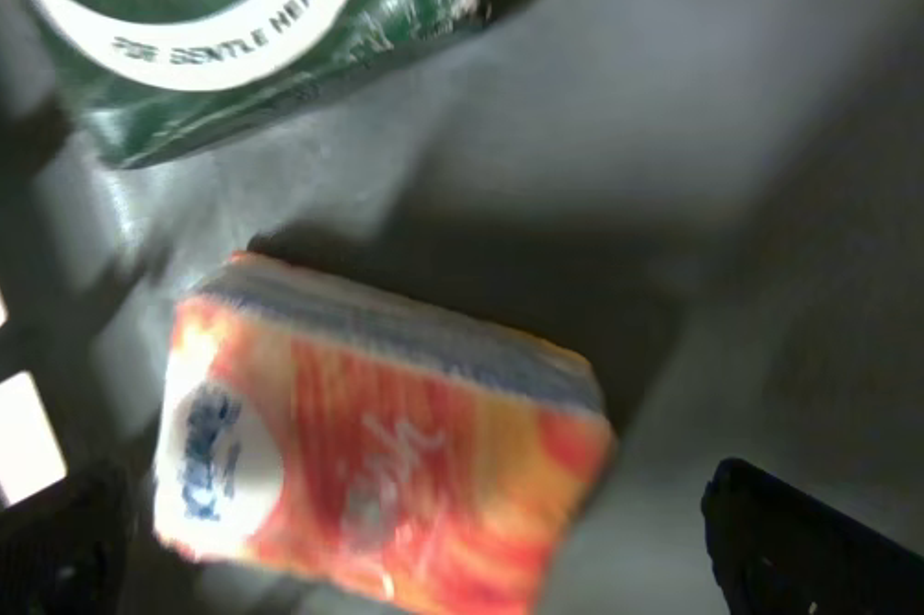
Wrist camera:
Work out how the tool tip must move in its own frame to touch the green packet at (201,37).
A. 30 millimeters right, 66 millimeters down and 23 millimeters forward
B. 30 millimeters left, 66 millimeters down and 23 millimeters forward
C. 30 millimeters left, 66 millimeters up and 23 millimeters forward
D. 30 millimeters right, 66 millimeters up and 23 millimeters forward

C

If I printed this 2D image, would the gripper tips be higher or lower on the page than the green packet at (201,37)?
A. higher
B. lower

B

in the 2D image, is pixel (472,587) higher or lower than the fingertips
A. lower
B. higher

A

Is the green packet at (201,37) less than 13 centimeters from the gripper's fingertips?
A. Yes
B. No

A

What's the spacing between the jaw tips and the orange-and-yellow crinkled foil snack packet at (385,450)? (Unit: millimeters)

8 millimeters

